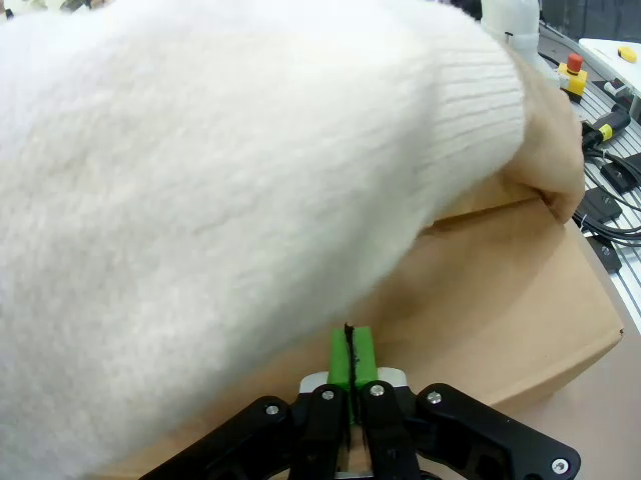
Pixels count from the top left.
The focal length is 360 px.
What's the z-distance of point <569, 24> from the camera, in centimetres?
221.8cm.
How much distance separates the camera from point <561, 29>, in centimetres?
234.3cm.
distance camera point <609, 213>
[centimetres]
43.4cm.
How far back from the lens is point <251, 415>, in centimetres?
9.0cm.
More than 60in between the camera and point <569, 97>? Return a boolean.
False
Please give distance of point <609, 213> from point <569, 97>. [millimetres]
350mm.
